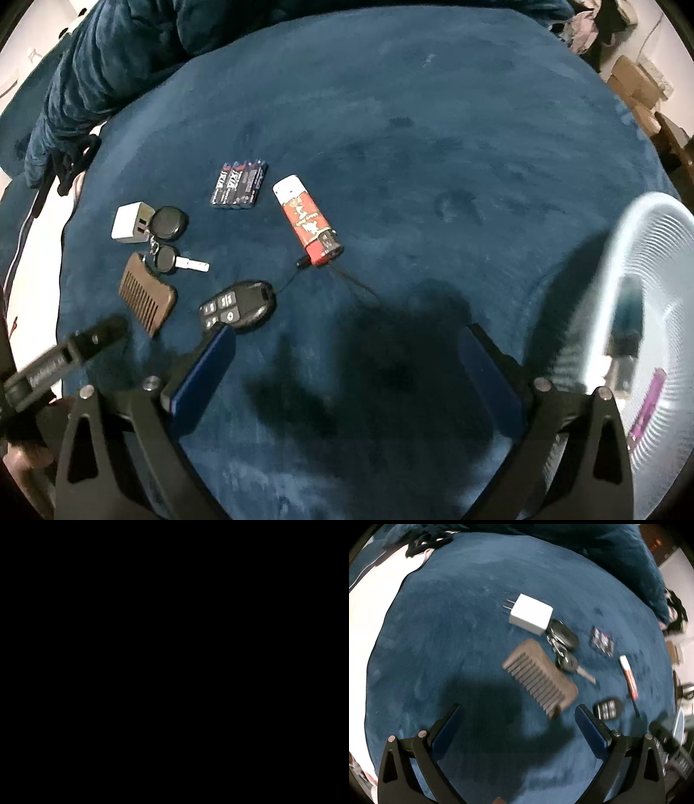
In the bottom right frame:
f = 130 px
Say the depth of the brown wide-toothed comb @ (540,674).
Depth: 0.150 meters.
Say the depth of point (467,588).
Depth: 0.173 meters.
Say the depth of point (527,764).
Depth: 0.118 meters.
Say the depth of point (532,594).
Depth: 0.197 meters.
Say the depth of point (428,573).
Depth: 0.169 meters.
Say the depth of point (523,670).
Depth: 0.148 meters.
